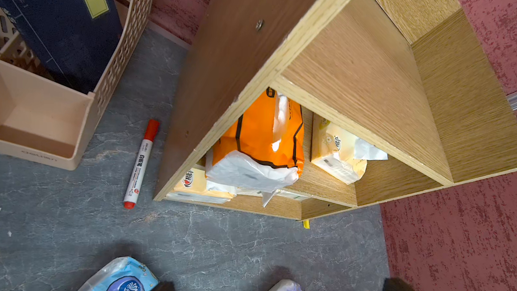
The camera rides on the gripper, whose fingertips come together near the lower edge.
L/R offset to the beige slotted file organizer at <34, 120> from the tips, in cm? left by 32.6 cm
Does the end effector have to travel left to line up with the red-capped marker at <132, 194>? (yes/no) yes
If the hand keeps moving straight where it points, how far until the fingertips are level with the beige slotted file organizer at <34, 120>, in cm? 22.3 cm
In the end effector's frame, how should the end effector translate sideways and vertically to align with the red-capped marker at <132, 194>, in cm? left by 22.0 cm, down by 9.4 cm
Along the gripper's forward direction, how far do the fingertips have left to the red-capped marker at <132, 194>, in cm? 21.1 cm
